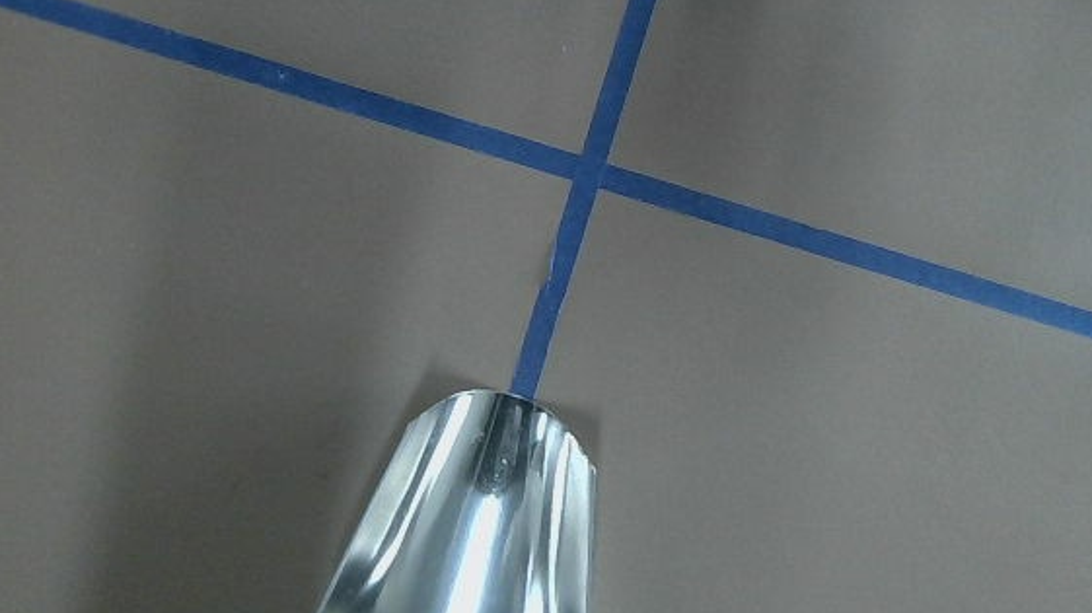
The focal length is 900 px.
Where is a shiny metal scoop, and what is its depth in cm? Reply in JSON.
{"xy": [452, 608], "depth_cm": 31.4}
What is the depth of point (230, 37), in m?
0.327
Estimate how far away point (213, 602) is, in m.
0.336
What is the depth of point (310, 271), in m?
0.333
